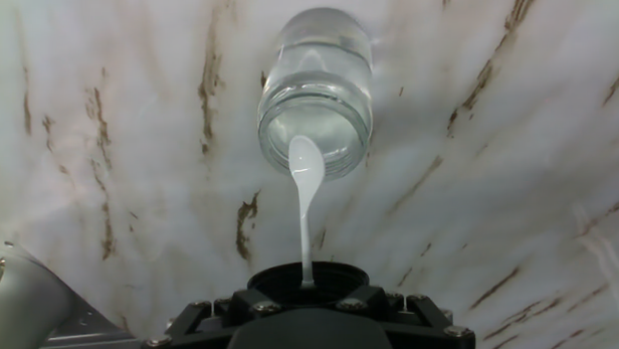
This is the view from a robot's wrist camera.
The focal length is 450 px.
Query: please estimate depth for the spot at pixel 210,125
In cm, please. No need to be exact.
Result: 37 centimetres.
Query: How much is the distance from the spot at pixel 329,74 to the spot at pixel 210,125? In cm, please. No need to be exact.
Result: 16 centimetres.
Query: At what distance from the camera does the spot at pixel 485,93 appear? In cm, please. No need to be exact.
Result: 33 centimetres.
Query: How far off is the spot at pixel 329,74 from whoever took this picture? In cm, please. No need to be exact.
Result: 24 centimetres.
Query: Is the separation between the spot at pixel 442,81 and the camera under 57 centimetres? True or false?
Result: True.
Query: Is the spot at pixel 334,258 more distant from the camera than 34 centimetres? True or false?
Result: True.
